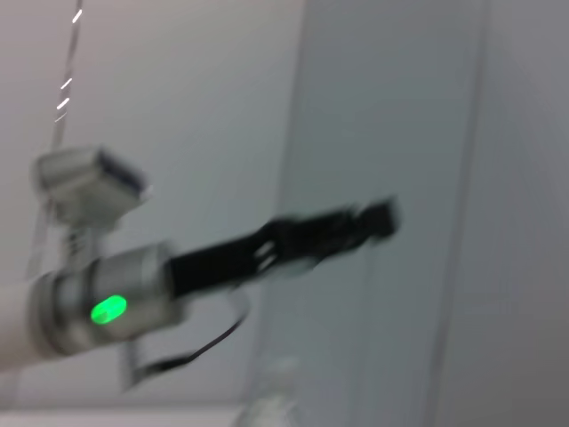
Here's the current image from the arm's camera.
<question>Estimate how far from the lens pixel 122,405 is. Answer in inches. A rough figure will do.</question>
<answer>about 33 inches</answer>
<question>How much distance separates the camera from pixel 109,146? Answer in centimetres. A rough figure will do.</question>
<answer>about 83 centimetres</answer>
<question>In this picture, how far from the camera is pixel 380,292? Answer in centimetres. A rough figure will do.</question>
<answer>about 72 centimetres</answer>
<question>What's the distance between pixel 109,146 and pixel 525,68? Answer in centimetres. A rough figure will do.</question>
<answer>about 58 centimetres</answer>
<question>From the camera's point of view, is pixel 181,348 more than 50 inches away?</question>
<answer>nope</answer>
